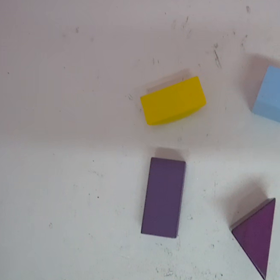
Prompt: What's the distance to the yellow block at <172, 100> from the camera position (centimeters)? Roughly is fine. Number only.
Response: 25

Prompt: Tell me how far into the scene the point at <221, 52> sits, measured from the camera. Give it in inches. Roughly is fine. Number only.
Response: 10

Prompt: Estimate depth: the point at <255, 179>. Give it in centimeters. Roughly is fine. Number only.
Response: 23

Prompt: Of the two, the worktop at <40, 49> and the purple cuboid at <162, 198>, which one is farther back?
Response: worktop

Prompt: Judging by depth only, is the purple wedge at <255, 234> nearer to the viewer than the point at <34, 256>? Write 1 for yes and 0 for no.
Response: 1

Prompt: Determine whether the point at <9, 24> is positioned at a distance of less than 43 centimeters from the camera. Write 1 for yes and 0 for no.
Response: 1

